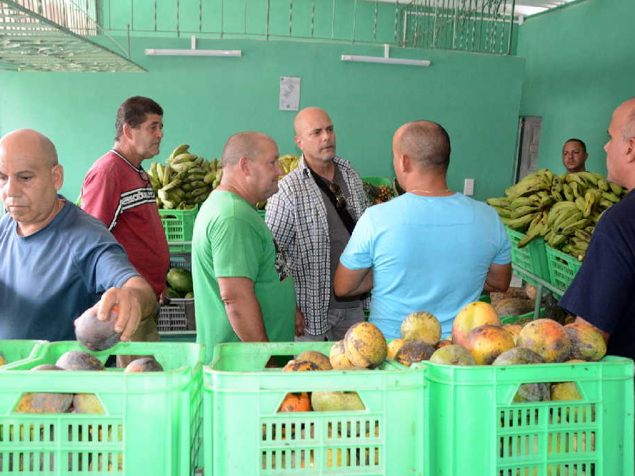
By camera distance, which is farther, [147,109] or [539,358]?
[147,109]

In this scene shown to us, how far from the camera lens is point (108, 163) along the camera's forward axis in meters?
3.11

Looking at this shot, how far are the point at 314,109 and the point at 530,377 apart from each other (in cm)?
249

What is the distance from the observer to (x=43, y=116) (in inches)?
228

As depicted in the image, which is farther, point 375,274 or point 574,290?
point 375,274

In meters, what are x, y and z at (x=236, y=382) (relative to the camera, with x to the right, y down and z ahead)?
(-0.16, 0.28, 1.13)

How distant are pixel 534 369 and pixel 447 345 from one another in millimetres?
233

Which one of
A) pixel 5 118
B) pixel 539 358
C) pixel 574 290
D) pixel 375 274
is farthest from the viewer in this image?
pixel 5 118

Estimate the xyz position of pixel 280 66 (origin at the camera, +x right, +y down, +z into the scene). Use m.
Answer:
(-0.39, -1.81, 6.12)

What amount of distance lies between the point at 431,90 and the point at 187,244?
346cm

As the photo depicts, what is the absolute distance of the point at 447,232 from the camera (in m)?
2.21

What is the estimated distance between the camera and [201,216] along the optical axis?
2432 mm

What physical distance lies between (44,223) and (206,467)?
1.23m

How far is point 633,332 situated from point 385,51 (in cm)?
509

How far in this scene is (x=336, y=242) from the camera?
10.6ft

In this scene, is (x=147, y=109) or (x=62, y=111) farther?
(x=62, y=111)

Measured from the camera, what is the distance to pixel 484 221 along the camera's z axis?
2251 mm

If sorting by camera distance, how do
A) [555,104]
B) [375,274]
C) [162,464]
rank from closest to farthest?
[162,464]
[375,274]
[555,104]

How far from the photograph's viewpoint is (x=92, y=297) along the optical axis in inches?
81.5

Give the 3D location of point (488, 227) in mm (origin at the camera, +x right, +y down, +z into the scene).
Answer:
(666, -41, 2257)

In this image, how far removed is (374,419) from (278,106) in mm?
5361

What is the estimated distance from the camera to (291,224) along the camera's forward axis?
10.3 feet

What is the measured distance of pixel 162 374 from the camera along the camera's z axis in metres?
1.10
